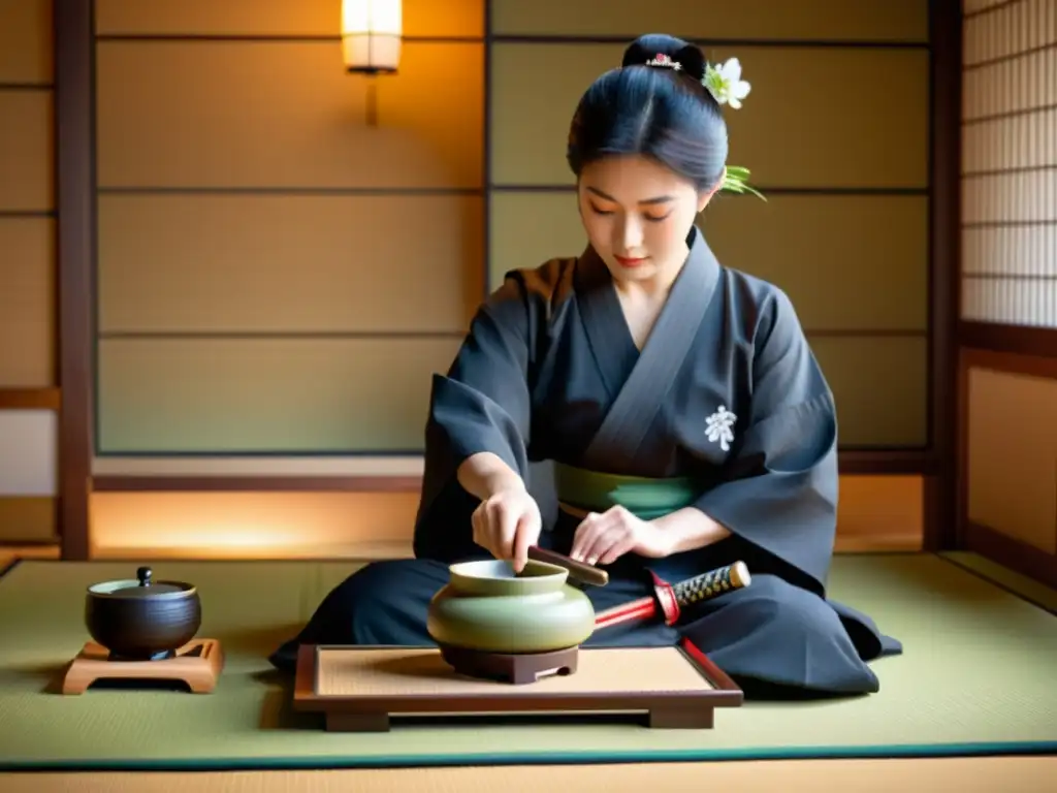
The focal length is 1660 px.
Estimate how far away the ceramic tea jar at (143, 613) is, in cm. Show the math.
Edges: (84, 612), (202, 612)
True size ≈ 21.6 cm
Size in the image = 202 - 84 = 118 px
Depth = focal length * true size / size in the image = 1660 * 21.6 / 118 = 303.9 cm
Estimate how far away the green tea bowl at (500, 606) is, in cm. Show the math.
Edges: (428, 608), (595, 612)
True size ≈ 27.8 cm
Size in the image = sqrt((595 - 428)^2 + (612 - 608)^2) = 167 px
Depth = focal length * true size / size in the image = 1660 * 27.8 / 167 = 276.3 cm
